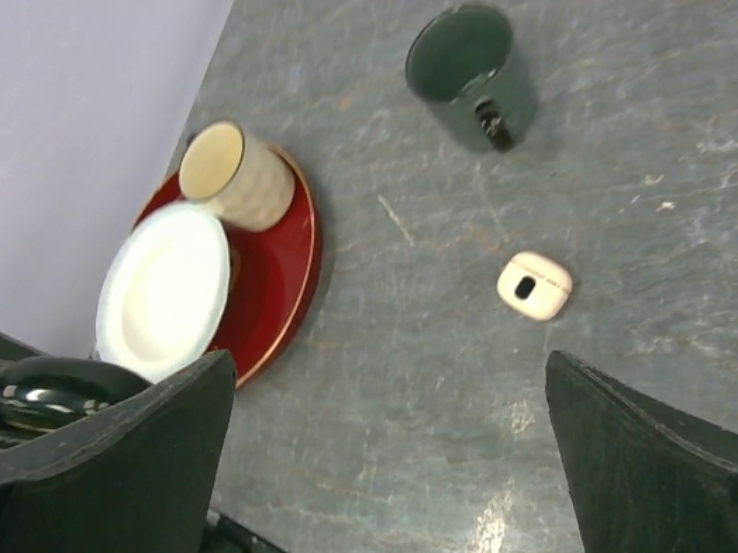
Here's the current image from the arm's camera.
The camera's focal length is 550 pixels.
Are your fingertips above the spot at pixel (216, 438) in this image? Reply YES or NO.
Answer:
YES
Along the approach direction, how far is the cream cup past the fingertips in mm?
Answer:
332 millimeters
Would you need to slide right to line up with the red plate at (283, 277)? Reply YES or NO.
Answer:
NO
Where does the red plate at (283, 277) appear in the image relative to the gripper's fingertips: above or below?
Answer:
above
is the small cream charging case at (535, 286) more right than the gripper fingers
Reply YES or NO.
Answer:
YES
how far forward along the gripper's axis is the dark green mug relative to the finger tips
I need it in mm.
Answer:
376 millimeters
